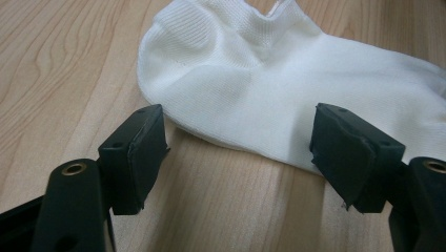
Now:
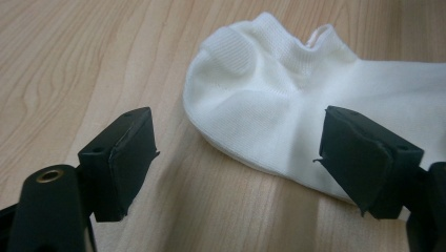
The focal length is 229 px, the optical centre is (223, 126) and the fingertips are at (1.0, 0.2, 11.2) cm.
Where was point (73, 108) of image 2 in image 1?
[86, 71]
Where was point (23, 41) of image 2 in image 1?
[35, 7]
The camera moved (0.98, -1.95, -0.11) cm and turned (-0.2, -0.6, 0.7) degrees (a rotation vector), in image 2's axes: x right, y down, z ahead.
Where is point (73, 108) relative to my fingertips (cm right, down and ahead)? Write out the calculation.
Same point in image 1: (86, 71)
Lens distortion: small
With the camera's turn undone = (86, 71) rotated by (0.2, 0.6, -0.7) degrees = (88, 72)
Parallax in y = 72 - 108 = -36 px
Pixels from centre = 72 - 126 = -54 px
Depth = (focal length × move down - pixels from centre × move ahead) / parallax = (229 × (-1.95) - (-54) × (-0.11)) / (-36) = (-446.55 - 5.94) / (-36) = -452.49 / (-36) = 12.6 cm
Right of the camera = (x - centre x) × depth / focal length = (73 - 223) × 12.6 / 229 = -8.3 cm
Down from the camera = (y - centre y) × depth / focal length = (108 - 126) × 12.6 / 229 = -1.0 cm
From the fingertips = (right, down, depth) - fingertips = (-8.3, -1.0, 12.6) - (1.0, 0.2, 11.2) = (-9.3, -1.2, 1.4) cm
Between the fingers? no
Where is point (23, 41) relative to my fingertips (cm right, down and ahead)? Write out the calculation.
Same point in image 1: (35, 7)
Lens distortion: small
With the camera's turn undone = (35, 7) rotated by (0.2, 0.6, -0.7) degrees = (37, 9)
Parallax in y = 9 - 41 = -32 px
Pixels from centre = 9 - 126 = -117 px
Depth = (focal length × move down - pixels from centre × move ahead) / parallax = (229 × (-1.95) - (-117) × (-0.11)) / (-32) = (-446.55 - 12.87) / (-32) = -459.42 / (-32) = 14.4 cm
Right of the camera = (x - centre x) × depth / focal length = (23 - 223) × 14.4 / 229 = -12.6 cm
Down from the camera = (y - centre y) × depth / focal length = (41 - 126) × 14.4 / 229 = -5.3 cm
From the fingertips = (right, down, depth) - fingertips = (-12.6, -5.3, 14.4) - (1.0, 0.2, 11.2) = (-13.6, -5.5, 3.2) cm
Between the fingers? no
